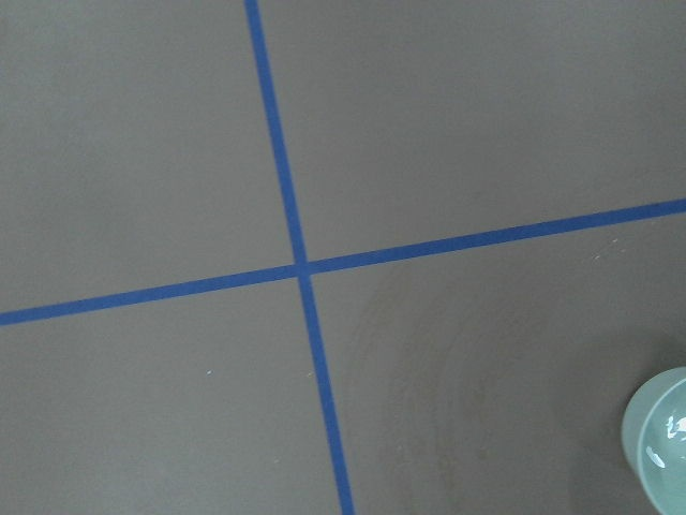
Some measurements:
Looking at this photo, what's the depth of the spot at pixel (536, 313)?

About 374 mm

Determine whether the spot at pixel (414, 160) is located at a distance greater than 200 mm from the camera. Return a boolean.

True

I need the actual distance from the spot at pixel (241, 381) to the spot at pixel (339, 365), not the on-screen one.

About 77 mm

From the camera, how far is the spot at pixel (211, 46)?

About 380 mm

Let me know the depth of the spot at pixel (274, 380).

About 384 mm

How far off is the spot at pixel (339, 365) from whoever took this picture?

About 382 mm

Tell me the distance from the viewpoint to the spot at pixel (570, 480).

About 377 mm

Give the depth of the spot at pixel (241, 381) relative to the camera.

About 385 mm

